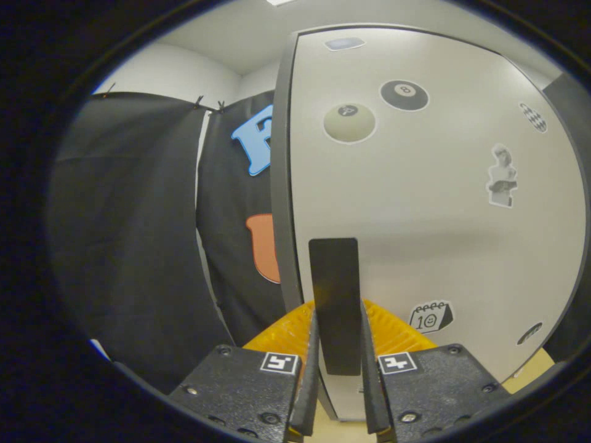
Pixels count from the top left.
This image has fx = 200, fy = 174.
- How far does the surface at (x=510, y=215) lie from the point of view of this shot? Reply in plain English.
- Along the camera's viewing axis, the surface at (x=510, y=215) is 3.8 in out.
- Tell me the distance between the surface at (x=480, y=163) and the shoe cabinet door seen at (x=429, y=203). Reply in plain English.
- Going straight from the surface at (x=480, y=163) to the shoe cabinet door seen at (x=429, y=203) covers 2.6 in.
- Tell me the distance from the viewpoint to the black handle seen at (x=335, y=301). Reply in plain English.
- In camera coordinates, the black handle seen at (x=335, y=301) has a depth of 4.9 in.
